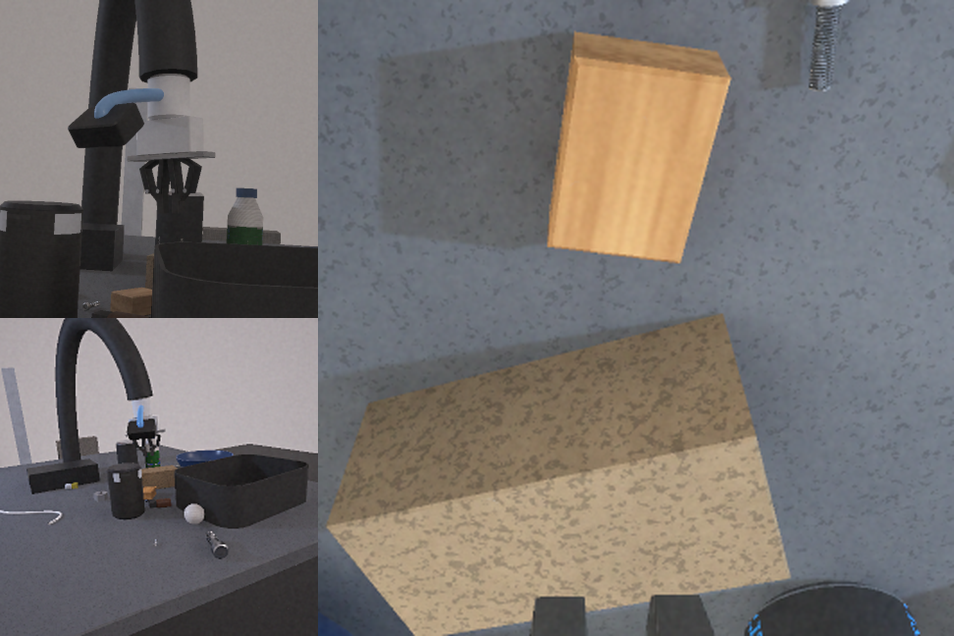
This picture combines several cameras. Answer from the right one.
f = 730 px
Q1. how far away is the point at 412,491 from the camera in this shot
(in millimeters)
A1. About 184 mm

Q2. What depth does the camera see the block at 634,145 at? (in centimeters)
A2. About 15.9 cm

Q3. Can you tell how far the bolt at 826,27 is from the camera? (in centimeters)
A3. About 16.3 cm

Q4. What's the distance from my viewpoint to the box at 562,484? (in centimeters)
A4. About 17.6 cm

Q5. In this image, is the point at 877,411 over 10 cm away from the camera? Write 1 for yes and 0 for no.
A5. 1

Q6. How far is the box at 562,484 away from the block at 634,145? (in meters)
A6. About 0.081 m

